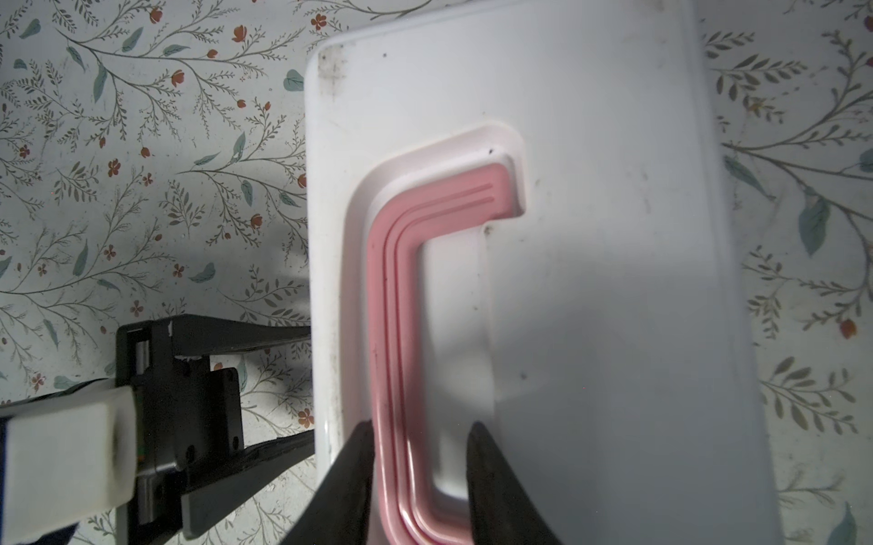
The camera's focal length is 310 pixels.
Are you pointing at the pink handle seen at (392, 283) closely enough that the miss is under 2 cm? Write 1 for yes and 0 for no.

0

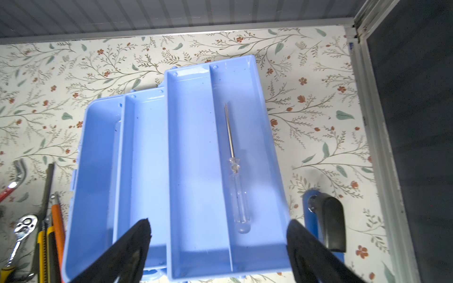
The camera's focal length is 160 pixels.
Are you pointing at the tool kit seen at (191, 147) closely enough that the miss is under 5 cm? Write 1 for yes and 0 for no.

1

